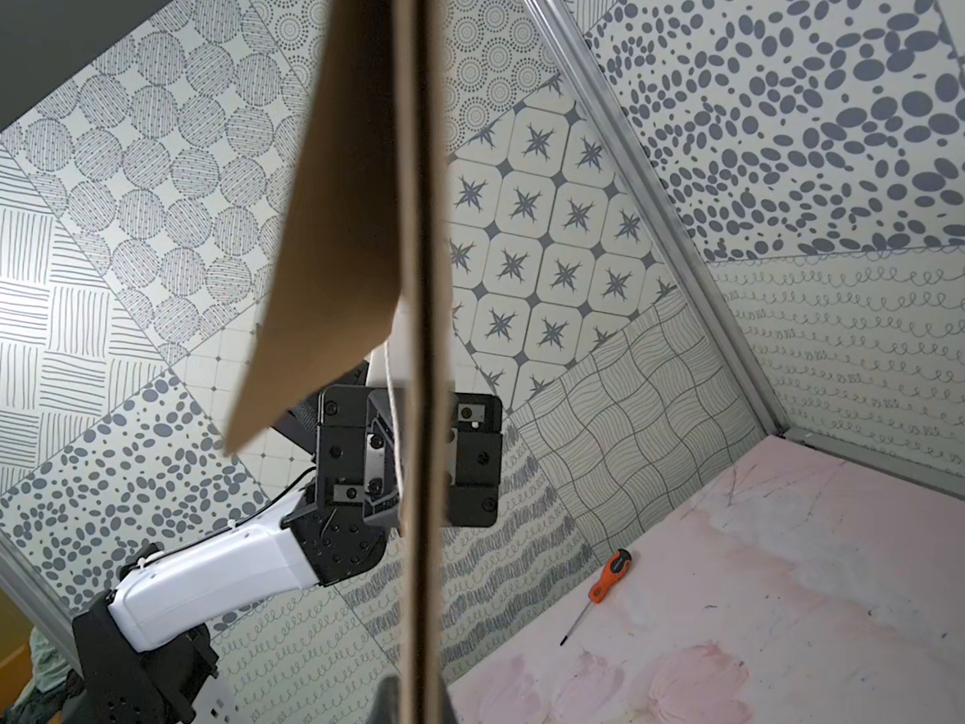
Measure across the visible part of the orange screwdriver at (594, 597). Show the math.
Real span: about 15.5 cm
Edges: (560, 644), (628, 552)
Apparent span = sqrt((628 - 560)^2 + (644 - 552)^2) = 114 px
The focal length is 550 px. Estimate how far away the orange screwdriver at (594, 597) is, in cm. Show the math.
Distance = focal length * real span / apparent span = 550 * 15.5 / 114 = 74.8 cm
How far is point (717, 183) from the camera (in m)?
0.67
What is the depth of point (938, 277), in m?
0.50
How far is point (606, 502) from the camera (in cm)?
86.4
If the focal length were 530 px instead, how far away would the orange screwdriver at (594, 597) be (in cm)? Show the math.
Distance = focal length * real span / apparent span = 530 * 15.5 / 114 = 72.1 cm
